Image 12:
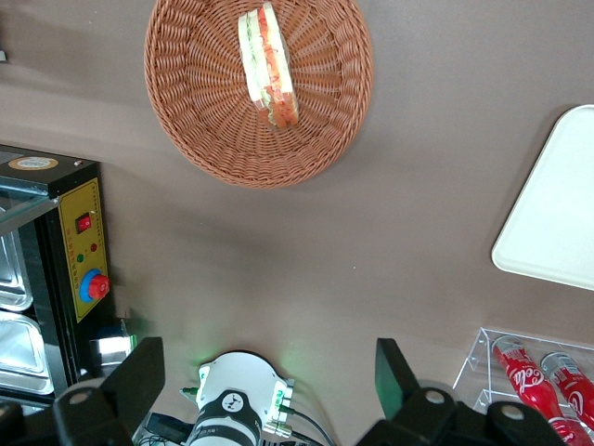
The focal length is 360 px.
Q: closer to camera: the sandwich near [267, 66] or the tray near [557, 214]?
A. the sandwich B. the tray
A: A. the sandwich
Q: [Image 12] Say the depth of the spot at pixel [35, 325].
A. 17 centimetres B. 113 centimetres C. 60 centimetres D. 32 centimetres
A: C. 60 centimetres
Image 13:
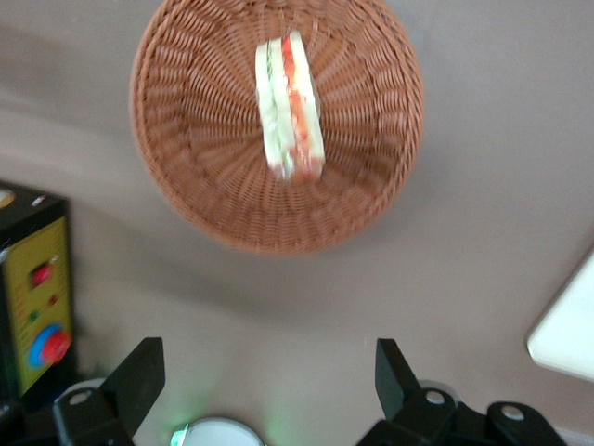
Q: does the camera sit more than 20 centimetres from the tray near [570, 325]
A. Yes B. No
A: A. Yes
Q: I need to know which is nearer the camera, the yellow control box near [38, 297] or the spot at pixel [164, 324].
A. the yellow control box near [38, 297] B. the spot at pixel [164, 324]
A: A. the yellow control box near [38, 297]
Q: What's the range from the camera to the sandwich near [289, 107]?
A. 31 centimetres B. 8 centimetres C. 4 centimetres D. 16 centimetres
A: A. 31 centimetres
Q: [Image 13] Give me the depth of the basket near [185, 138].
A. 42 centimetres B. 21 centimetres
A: A. 42 centimetres
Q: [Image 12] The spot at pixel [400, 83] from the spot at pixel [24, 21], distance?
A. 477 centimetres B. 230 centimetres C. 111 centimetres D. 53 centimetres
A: D. 53 centimetres
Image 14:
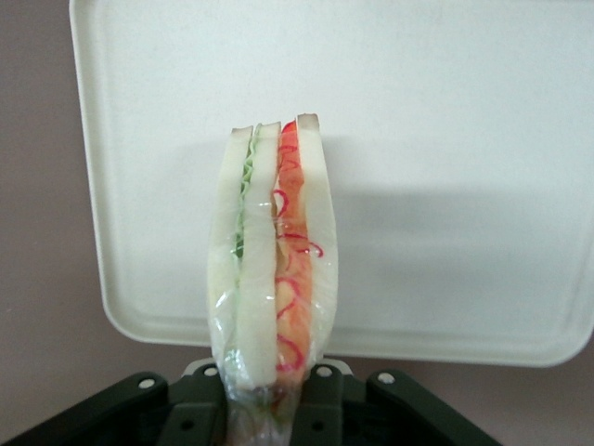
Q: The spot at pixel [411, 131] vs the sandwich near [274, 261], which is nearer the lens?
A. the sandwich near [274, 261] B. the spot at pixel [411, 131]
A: A. the sandwich near [274, 261]
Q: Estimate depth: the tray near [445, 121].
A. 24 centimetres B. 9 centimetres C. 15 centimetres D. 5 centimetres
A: A. 24 centimetres
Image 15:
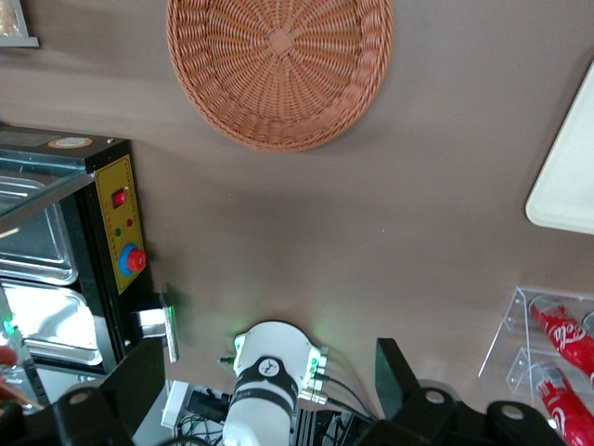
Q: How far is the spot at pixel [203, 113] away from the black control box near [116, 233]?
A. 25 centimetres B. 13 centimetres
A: A. 25 centimetres
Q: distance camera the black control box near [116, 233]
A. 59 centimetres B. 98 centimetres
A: A. 59 centimetres
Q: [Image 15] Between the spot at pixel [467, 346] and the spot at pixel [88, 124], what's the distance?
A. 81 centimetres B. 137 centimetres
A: A. 81 centimetres
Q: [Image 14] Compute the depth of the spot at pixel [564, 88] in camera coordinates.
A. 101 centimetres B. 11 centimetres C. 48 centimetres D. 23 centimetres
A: D. 23 centimetres
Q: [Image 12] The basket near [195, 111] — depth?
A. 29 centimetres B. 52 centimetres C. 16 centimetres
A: B. 52 centimetres
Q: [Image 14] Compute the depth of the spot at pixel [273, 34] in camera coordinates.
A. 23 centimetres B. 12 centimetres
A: A. 23 centimetres
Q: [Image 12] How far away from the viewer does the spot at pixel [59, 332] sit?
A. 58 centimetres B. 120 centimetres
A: A. 58 centimetres
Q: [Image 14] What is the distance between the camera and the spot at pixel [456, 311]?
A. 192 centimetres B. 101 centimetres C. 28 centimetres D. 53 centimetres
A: C. 28 centimetres
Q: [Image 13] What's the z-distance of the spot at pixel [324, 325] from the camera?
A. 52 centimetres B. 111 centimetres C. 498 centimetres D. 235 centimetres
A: A. 52 centimetres
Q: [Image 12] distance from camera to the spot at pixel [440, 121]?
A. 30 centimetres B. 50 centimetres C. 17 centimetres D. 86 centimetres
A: B. 50 centimetres
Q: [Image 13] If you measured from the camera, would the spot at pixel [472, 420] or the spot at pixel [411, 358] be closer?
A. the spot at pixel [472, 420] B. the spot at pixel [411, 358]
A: A. the spot at pixel [472, 420]
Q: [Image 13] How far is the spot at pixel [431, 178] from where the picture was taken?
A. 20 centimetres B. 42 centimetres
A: B. 42 centimetres
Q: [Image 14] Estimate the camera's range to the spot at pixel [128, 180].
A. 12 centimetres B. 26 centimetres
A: B. 26 centimetres
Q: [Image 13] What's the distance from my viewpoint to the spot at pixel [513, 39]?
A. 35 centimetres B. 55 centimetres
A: A. 35 centimetres
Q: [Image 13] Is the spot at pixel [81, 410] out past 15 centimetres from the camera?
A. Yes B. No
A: B. No
